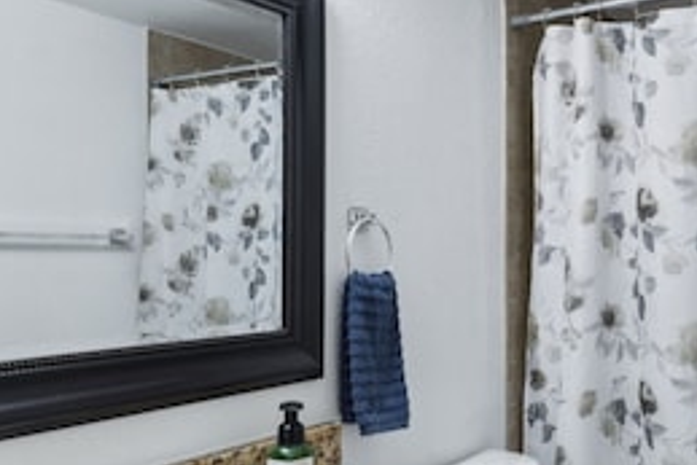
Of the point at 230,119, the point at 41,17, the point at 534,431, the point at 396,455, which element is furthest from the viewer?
the point at 534,431

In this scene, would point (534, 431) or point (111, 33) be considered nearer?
point (111, 33)

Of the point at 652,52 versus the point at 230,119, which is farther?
the point at 652,52

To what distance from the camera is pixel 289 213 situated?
4.64 feet

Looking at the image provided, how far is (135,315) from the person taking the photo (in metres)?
1.20

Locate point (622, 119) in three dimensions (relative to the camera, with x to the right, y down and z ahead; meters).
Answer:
(0.71, -0.29, 1.93)

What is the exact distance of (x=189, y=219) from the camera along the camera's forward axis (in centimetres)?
128

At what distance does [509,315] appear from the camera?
2046mm

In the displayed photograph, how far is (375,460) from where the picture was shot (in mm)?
1588

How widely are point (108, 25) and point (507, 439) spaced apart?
1395 millimetres

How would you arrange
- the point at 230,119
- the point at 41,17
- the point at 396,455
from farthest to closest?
the point at 396,455 → the point at 230,119 → the point at 41,17

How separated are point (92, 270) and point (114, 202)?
4.0 inches

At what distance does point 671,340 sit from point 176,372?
1158mm

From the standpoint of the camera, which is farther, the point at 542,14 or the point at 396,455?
the point at 542,14

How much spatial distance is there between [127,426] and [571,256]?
1191mm

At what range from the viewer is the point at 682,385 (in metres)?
1.74

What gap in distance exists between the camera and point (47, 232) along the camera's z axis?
112cm

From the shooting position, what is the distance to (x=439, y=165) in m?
1.81

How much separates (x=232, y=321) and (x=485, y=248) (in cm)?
85

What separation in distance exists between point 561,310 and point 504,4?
0.83m

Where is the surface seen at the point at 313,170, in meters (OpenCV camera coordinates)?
(-0.05, -0.11, 1.45)

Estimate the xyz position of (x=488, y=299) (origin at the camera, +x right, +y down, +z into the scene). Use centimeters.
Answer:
(37, 17, 198)

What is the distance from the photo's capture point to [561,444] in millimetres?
1921
